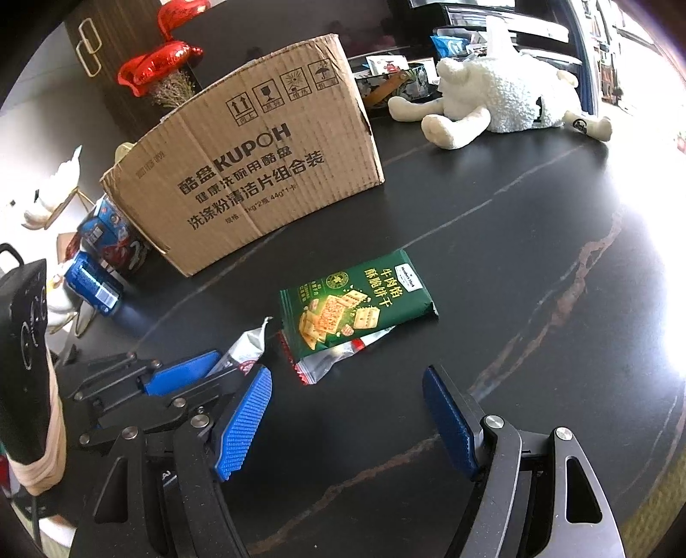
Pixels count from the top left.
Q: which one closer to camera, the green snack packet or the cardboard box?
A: The green snack packet, by the look of it.
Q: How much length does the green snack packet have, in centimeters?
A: Around 8.6 cm long.
